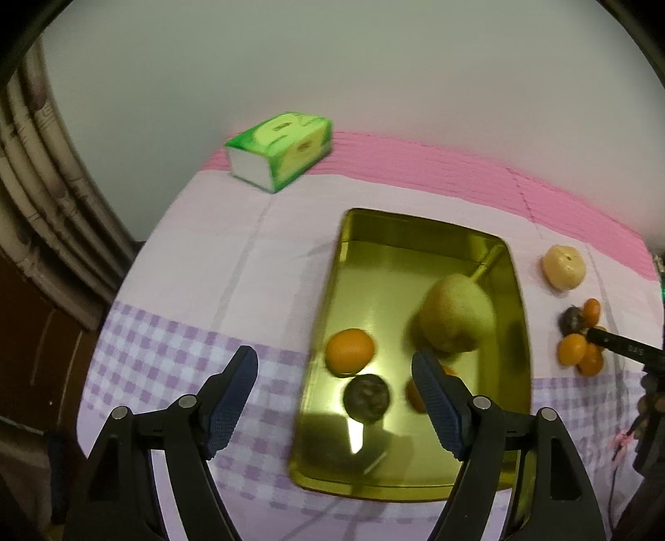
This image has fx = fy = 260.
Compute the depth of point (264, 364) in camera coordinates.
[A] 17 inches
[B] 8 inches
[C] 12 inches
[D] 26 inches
B
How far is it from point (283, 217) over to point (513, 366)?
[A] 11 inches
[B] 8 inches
A
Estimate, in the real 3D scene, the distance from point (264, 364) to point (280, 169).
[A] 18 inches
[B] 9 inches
B
